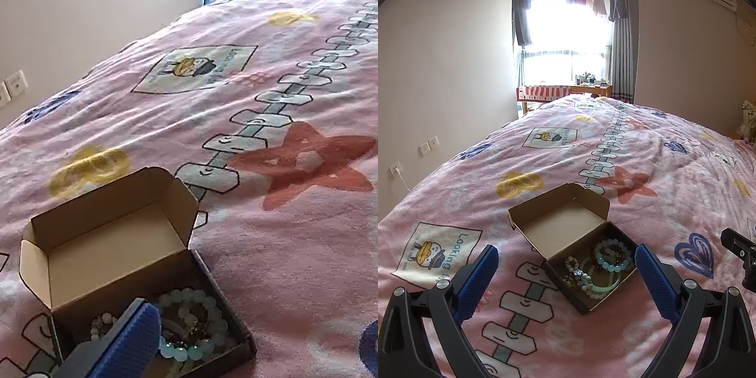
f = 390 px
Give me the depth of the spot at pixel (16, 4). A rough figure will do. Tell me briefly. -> 137 cm from the camera.
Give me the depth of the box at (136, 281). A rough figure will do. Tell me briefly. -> 34 cm from the camera.
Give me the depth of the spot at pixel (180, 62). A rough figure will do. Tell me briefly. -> 73 cm from the camera.
